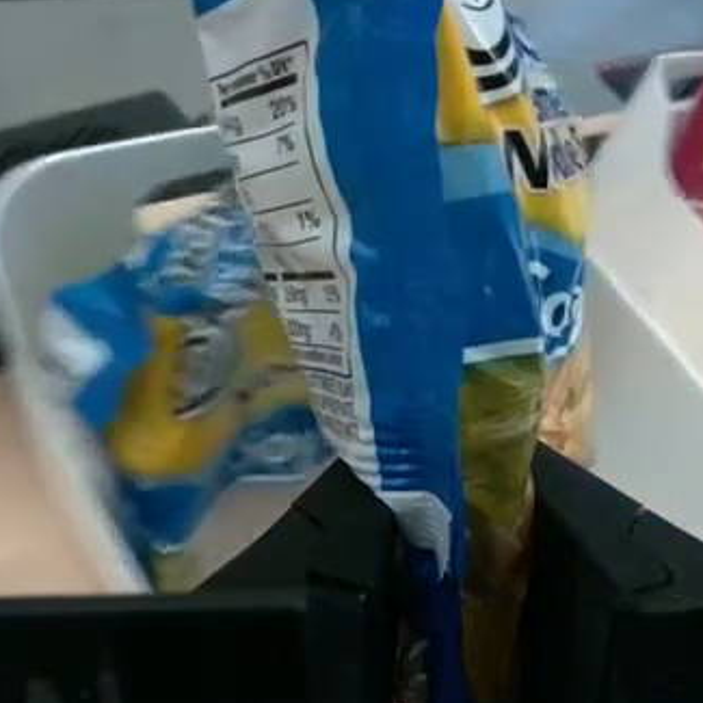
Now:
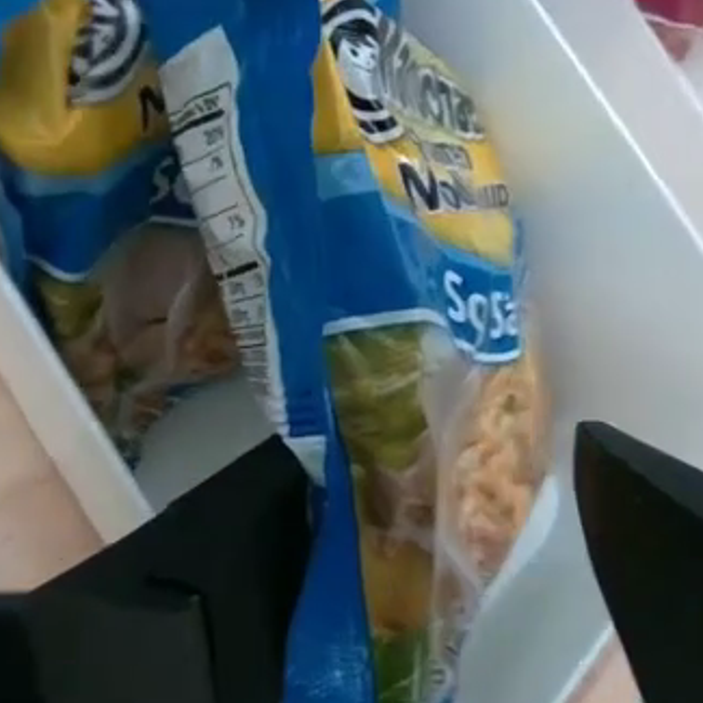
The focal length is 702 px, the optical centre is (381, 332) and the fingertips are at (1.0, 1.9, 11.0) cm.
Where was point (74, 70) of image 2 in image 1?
[178, 390]
